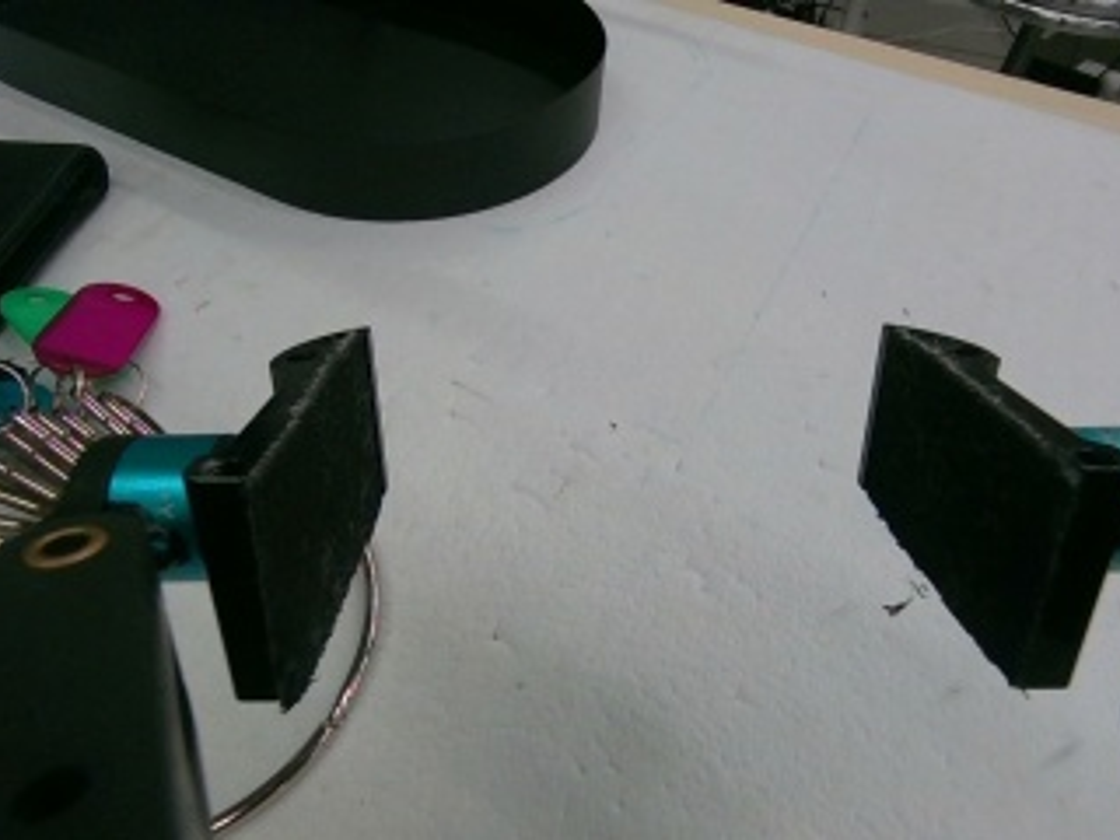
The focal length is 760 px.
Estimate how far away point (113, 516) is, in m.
0.07
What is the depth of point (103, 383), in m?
0.20
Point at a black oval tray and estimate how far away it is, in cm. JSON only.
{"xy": [295, 85], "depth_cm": 31.5}
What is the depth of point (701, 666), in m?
0.16
